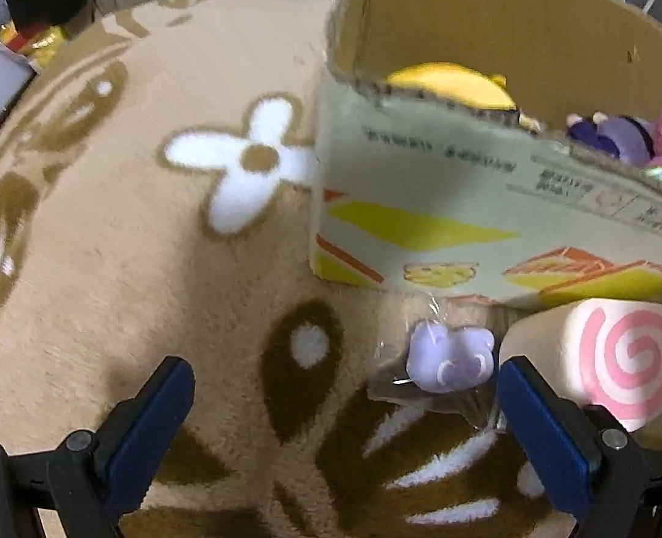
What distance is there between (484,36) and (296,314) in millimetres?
180

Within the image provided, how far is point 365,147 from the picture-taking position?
0.080 meters

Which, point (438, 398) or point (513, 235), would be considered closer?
point (513, 235)

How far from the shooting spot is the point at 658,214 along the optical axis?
0.074 meters

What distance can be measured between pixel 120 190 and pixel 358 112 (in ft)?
0.545

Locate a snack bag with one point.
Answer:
(24, 34)

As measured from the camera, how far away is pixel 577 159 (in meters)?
0.066

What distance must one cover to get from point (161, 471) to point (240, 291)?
89 mm

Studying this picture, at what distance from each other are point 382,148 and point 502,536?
0.176 m

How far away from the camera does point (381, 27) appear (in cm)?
17.8

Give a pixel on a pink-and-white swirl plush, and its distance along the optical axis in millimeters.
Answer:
(625, 356), 104 millimeters

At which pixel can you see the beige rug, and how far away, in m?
[120, 246], 0.169 m

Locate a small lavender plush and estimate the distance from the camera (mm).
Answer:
(450,356), 144 mm

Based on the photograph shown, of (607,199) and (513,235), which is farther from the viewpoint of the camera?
(513,235)

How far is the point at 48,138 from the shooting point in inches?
7.87

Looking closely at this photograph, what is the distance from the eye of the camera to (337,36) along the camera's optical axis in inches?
2.68

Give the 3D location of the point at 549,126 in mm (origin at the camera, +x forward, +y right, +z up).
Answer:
(213, 150, 97)

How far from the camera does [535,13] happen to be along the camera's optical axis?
0.475ft

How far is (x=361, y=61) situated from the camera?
7.96 inches

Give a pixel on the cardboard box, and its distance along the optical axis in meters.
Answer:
(473, 215), 0.097 meters

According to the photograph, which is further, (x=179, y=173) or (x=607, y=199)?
(x=179, y=173)

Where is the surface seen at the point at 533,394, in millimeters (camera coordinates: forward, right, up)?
(86, 53, -34)
